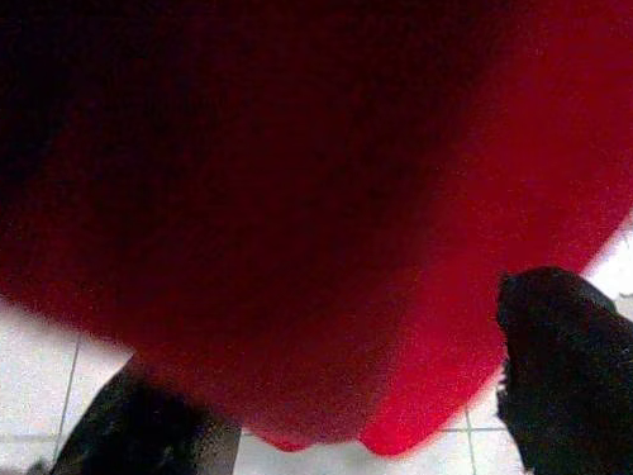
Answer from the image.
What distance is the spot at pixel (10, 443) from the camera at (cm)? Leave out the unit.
74.6
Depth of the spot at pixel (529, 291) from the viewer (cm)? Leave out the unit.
8.3
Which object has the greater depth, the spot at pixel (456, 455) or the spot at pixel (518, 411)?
spot at pixel (456, 455)
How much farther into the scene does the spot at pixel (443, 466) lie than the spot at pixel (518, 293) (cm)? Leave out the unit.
64.7
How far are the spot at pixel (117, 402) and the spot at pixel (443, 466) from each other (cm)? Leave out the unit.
76.4
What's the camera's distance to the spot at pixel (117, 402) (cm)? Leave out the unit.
6.7
